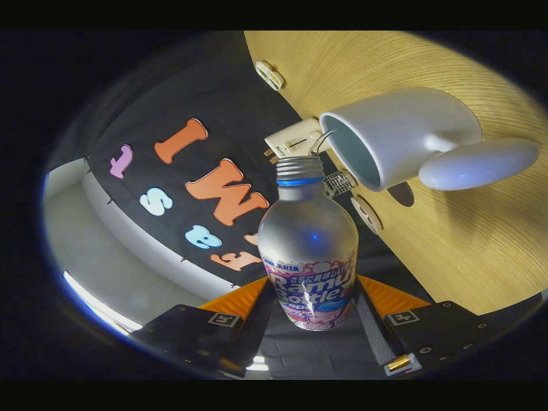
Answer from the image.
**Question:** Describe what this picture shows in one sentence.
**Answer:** A gripper with orange-lined fingers holds a silver bottle near a white mug and a light wooden surface, with colourful letters on a black surface to the left.

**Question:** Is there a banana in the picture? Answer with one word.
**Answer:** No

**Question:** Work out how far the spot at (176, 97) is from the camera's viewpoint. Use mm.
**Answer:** 601 mm

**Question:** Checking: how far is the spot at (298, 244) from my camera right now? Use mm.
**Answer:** 97 mm

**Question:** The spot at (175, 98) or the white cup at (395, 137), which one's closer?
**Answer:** the white cup at (395, 137)

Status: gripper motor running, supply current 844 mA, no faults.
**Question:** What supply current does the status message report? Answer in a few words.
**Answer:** 844 mA

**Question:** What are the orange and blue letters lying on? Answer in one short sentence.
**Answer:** The letters are lying on a black surface.

